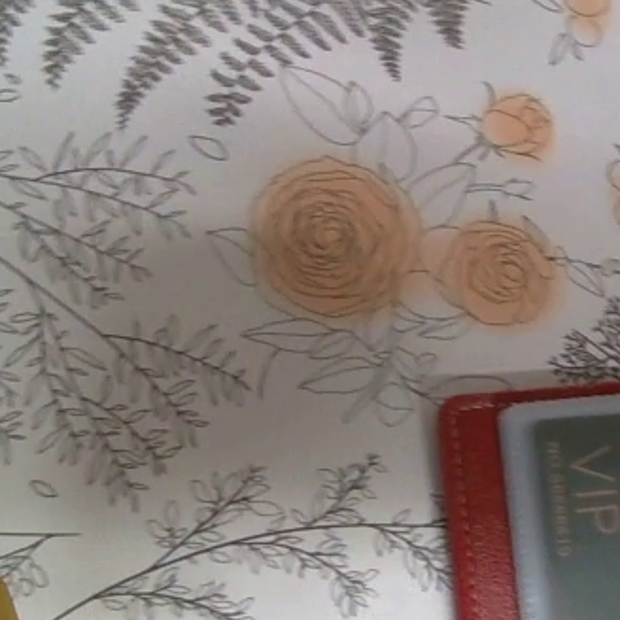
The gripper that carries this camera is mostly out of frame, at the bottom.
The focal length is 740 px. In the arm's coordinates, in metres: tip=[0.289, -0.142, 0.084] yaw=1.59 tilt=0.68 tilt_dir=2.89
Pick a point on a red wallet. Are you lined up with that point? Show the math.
Red wallet: at (467, 420)
Where the gripper would land if lowered straight down: (310, 558)
Gap right in the image ≈ 0.037 m
Gap up in the image ≈ 0.030 m
Image right, in the arm's axes = (cos(yaw), sin(yaw)) = (cos(1.59), sin(1.59)) = (-0.019, 1.000)
Image up, in the arm's axes = (-sin(yaw), cos(yaw)) = (-1.000, -0.019)
Move = gap right × image right + gap up × image up = 0.037 × (-0.019, 1.000) + 0.030 × (-1.000, -0.019) = (-0.031, 0.036) m
New position = tip + move = (0.289, -0.142) + (-0.031, 0.036) = (0.258, -0.106) m
Distance to move = √((-0.031)² + 0.036²) = 0.048 m
Lined up (within 0.02 m)? 0.048 ≥ 0.02, so no
